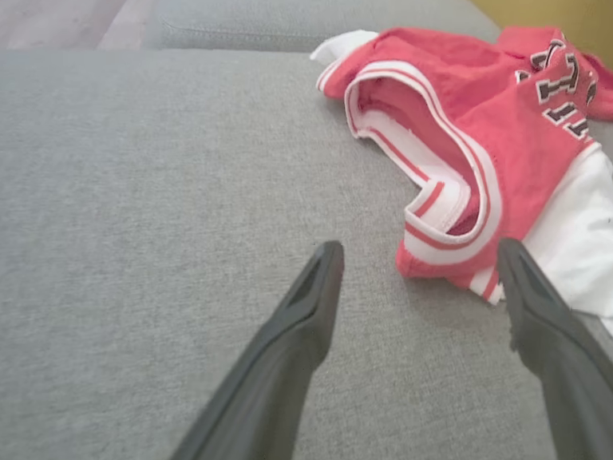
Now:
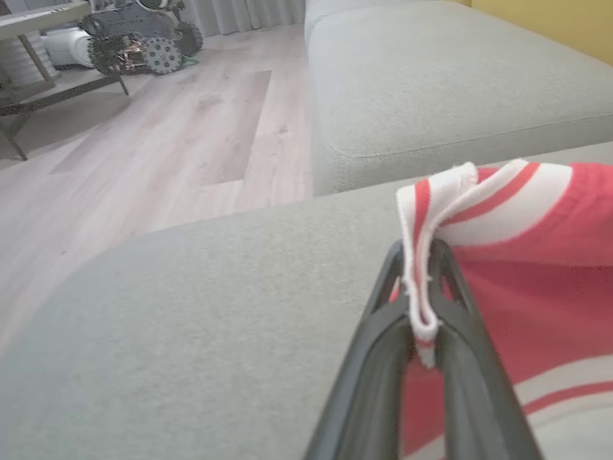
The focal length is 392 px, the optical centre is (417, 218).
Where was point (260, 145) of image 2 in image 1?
[116, 34]
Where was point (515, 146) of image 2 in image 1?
hidden
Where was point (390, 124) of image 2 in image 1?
[231, 4]
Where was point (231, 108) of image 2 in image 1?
out of view
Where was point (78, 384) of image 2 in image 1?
out of view
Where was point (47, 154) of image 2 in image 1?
out of view
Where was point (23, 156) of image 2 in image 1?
out of view
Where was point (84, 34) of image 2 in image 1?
out of view
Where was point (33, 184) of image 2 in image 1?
out of view
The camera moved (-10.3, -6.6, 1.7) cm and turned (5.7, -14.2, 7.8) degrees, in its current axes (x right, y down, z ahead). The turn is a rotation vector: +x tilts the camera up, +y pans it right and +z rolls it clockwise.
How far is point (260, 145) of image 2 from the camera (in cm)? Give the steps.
In image 1: (116, 34)
Lens distortion: too large to triangulate
Depth by eye: about 134.3 cm
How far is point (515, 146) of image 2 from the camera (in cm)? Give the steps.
In image 1: hidden, so can't triangulate
Depth by eye: about 55.0 cm
